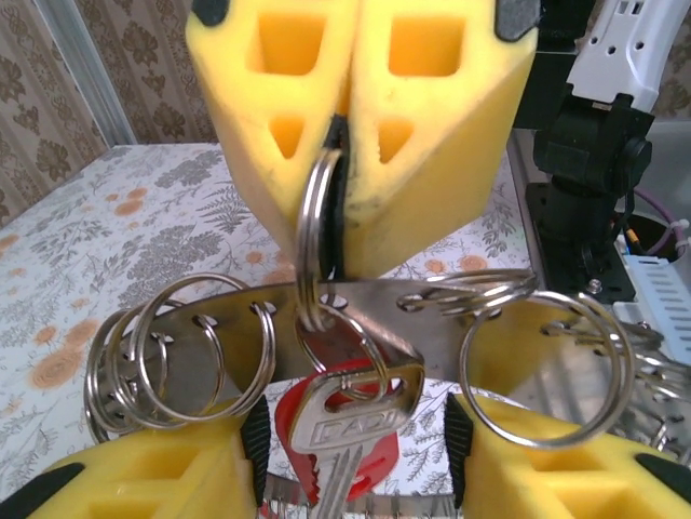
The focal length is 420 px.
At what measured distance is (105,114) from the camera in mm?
798

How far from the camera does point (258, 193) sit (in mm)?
61

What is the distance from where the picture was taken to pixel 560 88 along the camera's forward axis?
114mm

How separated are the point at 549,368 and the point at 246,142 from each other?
6.8 cm

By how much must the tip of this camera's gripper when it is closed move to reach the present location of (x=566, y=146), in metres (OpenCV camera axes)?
(0.186, -0.132, 0.267)

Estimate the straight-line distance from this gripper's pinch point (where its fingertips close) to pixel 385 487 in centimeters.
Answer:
21.7

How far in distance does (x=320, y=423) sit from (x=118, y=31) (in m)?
0.857

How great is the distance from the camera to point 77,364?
38.5 centimetres

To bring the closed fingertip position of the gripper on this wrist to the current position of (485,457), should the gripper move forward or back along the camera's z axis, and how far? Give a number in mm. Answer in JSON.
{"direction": "back", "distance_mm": 25}

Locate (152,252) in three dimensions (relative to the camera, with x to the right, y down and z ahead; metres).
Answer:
(-0.240, -0.009, 0.511)

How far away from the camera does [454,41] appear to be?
0.061 meters

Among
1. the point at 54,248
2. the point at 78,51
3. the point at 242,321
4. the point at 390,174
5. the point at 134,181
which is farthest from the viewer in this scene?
the point at 78,51

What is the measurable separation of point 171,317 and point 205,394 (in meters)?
0.018

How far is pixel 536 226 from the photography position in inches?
17.85

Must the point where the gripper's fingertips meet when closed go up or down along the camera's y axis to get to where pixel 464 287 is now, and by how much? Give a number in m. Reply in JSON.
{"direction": "up", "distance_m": 0.030}

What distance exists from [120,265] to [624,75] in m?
0.537

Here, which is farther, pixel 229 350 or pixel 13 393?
pixel 13 393

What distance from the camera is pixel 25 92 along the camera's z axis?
26.16 inches

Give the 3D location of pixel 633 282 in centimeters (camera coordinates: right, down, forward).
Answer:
(26.7, 2.1, 39.1)

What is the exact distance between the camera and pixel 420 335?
7.4cm

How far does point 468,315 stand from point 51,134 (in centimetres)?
85.7

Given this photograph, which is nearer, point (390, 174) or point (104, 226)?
point (390, 174)

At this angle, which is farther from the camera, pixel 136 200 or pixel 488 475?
pixel 136 200

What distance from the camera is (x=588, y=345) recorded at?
7.5cm

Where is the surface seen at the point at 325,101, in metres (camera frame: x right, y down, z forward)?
(-0.003, -0.021, 0.057)

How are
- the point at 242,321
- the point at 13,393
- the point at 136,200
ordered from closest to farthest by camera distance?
the point at 242,321
the point at 13,393
the point at 136,200

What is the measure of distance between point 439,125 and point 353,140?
1.1 cm
